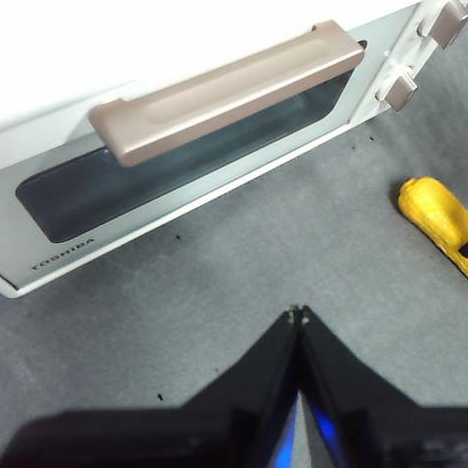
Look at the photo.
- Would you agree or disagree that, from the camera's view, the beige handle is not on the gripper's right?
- Agree.
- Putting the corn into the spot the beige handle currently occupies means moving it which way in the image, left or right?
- Left.
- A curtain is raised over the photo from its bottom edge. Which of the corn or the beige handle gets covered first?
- The corn.
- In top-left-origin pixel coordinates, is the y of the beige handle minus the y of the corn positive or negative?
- Negative.
